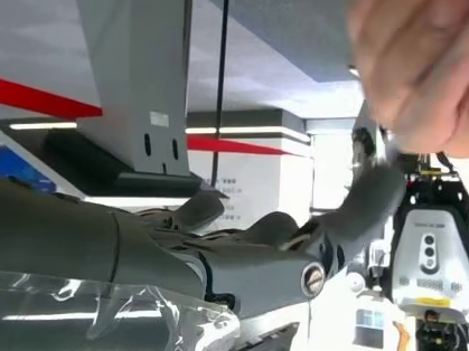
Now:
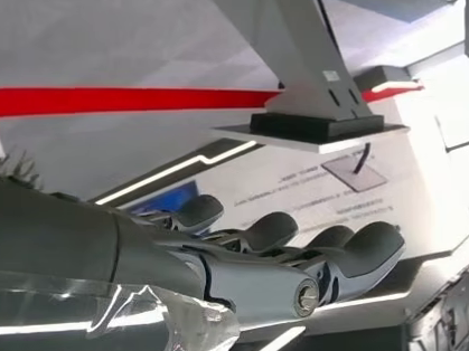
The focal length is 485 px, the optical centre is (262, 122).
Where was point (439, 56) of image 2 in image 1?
[338, 121]
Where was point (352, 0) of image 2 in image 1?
[266, 39]
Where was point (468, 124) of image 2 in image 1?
[336, 194]
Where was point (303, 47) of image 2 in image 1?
[140, 79]
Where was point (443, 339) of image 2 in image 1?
out of view
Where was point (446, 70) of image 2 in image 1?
[337, 137]
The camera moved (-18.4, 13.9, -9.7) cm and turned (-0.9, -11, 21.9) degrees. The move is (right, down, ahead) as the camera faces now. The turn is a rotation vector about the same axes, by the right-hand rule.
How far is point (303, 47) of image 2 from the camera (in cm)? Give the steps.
In image 1: (140, 79)
Lens distortion: small
Corrected for the turn = (140, 79) rotated by (0.9, 11, -21.9) degrees = (225, 103)
Shift in x = 225 - 303 = -78 px
Pixels from centre = 225 - 262 = -37 px
Depth = (focal length · move right - pixels from centre · move ahead) / shift = (485 · (-18.4) - (-37) · (-9.7)) / (-78) = (-8924 - 358.9) / (-78) = -9282.9 / (-78) = 119.0 cm
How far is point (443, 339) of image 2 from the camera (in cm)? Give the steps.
In image 1: out of view, so can't triangulate
Depth ≈ 269.0 cm
